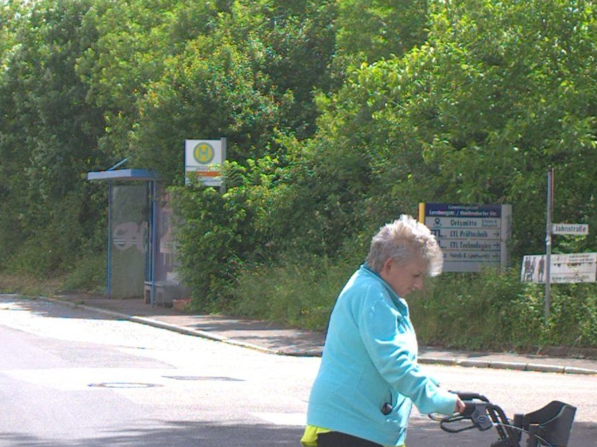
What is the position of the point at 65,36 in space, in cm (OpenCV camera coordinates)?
(-625, -503, 6215)

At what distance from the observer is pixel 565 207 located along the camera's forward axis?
3631cm

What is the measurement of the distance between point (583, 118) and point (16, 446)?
66.0 ft

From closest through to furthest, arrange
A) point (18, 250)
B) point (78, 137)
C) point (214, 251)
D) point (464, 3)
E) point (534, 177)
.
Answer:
1. point (534, 177)
2. point (464, 3)
3. point (214, 251)
4. point (78, 137)
5. point (18, 250)

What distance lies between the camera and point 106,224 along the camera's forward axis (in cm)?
6212

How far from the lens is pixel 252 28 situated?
158ft

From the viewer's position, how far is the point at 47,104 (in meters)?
62.9

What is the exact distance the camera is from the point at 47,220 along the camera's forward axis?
66776 millimetres

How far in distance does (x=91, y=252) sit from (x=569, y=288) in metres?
29.6

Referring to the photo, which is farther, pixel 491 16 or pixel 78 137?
pixel 78 137

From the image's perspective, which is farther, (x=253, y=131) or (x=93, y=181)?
(x=93, y=181)

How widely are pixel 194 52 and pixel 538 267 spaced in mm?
16733

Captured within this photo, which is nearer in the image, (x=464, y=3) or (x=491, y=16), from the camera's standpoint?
(x=491, y=16)

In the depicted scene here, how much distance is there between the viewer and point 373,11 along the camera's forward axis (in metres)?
42.1

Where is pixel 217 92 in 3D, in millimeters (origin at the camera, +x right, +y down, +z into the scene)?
(-1619, -2596, 46212)

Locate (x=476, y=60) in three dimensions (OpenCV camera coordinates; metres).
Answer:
(2.77, -2.53, 36.39)

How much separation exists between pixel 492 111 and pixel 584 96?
1663mm

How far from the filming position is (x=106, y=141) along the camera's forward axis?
203 ft

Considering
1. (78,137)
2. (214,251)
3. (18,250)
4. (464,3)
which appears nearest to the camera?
(464,3)

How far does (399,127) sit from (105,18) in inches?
964

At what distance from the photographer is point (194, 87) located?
1842 inches

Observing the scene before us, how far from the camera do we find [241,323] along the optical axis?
4054 cm

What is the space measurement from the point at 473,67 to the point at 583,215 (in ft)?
9.41
